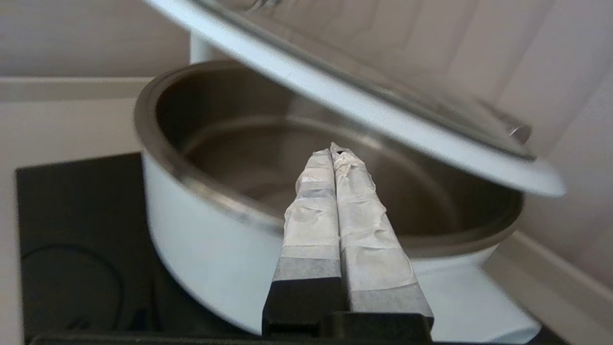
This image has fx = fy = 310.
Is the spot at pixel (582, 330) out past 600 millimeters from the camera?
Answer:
Nope
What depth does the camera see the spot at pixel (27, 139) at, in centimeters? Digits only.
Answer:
34.0
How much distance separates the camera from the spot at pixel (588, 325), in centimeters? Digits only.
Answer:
29.4
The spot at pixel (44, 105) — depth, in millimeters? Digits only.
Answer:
409
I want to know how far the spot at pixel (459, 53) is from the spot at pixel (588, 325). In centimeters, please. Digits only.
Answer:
32.6
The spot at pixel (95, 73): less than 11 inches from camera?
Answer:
Nope
